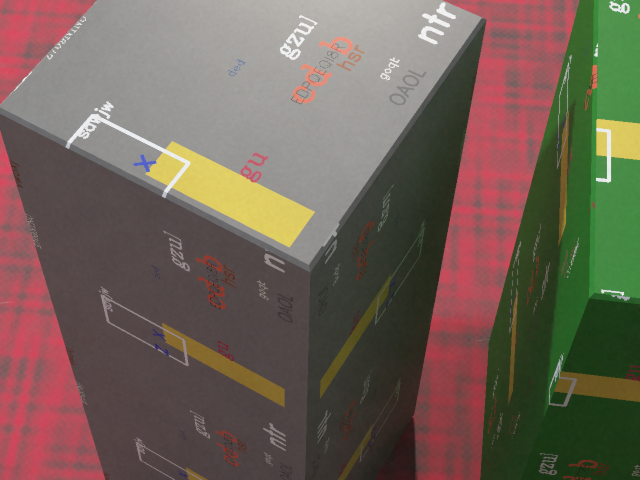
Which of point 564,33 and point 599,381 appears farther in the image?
point 564,33

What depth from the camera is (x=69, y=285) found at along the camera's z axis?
302mm

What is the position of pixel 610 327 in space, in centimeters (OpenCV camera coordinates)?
(5.4, 1.6, 24.7)

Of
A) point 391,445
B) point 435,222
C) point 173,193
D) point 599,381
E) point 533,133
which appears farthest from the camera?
point 533,133

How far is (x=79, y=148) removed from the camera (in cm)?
24.9

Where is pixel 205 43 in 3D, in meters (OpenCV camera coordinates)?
(-0.023, -0.039, 0.264)

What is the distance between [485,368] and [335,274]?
0.195m

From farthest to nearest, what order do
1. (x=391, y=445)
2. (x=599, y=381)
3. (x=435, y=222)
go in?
(x=391, y=445)
(x=435, y=222)
(x=599, y=381)

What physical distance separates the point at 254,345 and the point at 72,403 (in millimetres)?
172

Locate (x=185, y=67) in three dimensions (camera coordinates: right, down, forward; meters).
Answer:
(-0.027, -0.034, 0.261)

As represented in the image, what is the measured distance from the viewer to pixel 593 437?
0.286 meters

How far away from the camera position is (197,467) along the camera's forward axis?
35.2 centimetres

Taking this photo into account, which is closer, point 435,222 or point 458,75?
point 458,75

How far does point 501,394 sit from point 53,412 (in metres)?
0.147

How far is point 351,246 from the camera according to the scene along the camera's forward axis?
0.254 m

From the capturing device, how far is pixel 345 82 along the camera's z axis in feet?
0.851

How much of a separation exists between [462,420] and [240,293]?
7.35 inches

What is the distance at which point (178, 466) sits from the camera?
1.181 ft

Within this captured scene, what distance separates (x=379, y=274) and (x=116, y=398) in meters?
0.094

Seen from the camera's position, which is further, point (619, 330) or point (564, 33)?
point (564, 33)

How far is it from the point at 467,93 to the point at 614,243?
2.23 inches

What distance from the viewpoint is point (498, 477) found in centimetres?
36.1

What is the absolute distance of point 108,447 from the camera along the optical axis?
38.1cm
